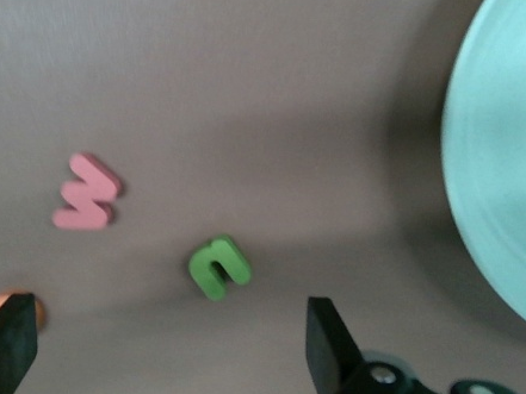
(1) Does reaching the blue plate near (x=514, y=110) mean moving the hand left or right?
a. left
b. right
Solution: b. right
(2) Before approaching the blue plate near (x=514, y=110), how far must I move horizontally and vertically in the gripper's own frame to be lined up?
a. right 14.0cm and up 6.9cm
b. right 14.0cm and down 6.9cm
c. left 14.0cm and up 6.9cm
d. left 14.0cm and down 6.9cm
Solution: a. right 14.0cm and up 6.9cm
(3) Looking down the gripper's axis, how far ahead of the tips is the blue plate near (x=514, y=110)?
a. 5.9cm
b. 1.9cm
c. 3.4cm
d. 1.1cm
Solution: c. 3.4cm
